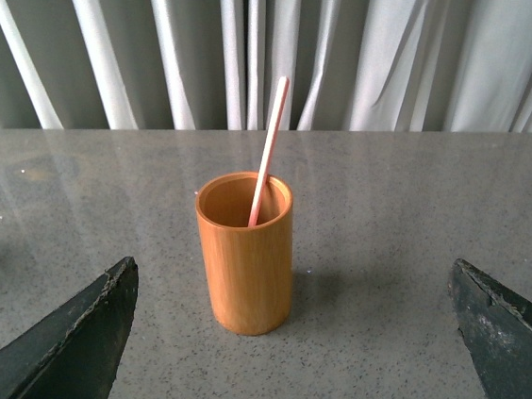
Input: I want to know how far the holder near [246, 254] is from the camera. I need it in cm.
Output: It's roughly 28.9 centimeters from the lens.
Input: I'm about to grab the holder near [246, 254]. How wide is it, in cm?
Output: Probably around 7.3 centimeters.
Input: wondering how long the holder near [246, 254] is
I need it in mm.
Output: 149 millimeters.
